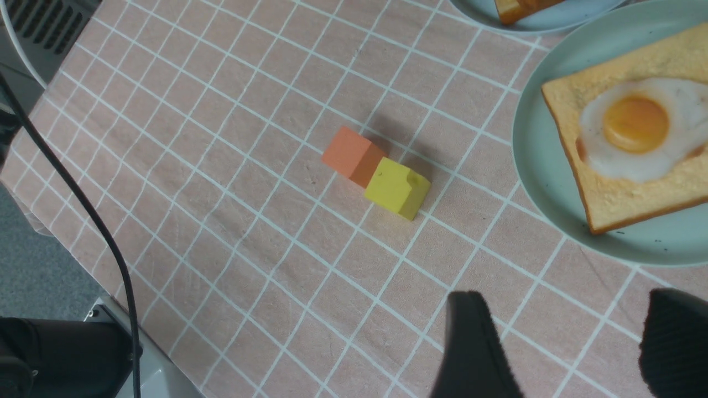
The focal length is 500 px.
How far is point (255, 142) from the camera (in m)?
0.496
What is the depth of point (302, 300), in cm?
43.5
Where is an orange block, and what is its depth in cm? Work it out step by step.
Pixel: (352, 155)
Edge pixels: (342, 174), (365, 138)
Size in the image = √((365 - 342)² + (174 - 138)²) = 43 px
Physical size ≈ 3.5 cm
Depth = focal length × physical size / size in the image = 500 × 3.5 / 43 = 40.7 cm
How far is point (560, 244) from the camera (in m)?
0.360
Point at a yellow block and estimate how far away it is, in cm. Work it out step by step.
Pixel: (396, 189)
Edge pixels: (373, 176), (423, 201)
Size in the image = √((423 - 373)² + (201 - 176)²) = 56 px
Physical size ≈ 4.6 cm
Depth = focal length × physical size / size in the image = 500 × 4.6 / 56 = 41.1 cm
